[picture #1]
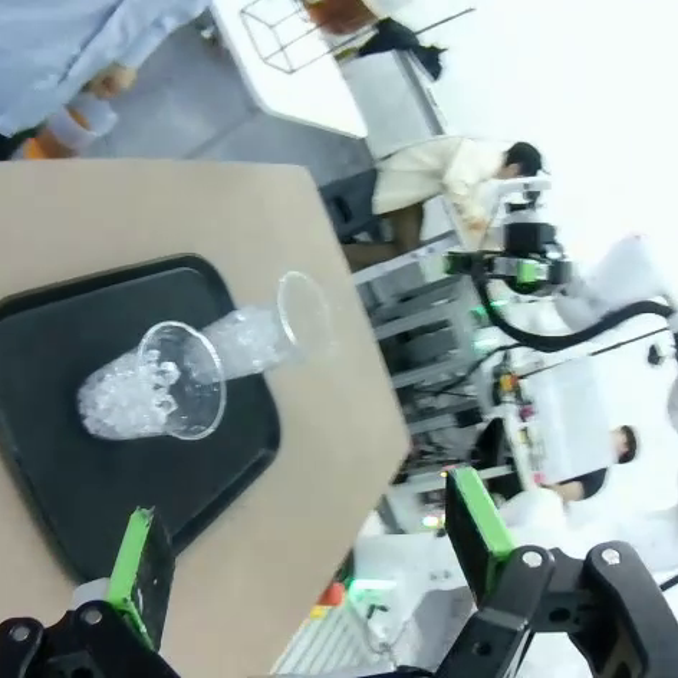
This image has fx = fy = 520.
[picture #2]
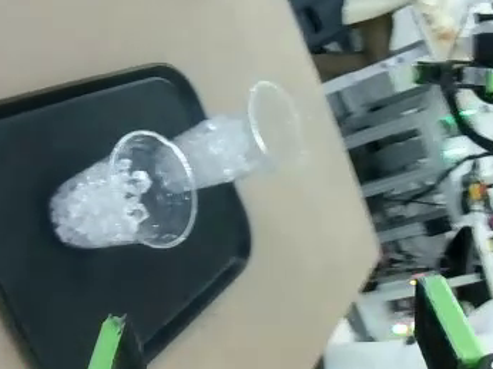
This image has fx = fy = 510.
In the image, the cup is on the left.
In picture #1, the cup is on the left.
